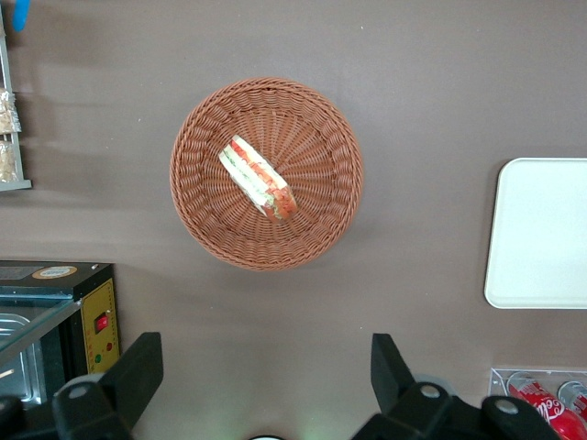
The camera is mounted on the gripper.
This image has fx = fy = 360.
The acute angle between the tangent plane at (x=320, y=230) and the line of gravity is 38°.
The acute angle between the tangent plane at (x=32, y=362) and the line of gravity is 69°.
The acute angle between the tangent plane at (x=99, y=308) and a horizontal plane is 89°.
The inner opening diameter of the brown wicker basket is 27 cm.
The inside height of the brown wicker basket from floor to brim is 5 cm.
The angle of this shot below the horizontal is 78°.
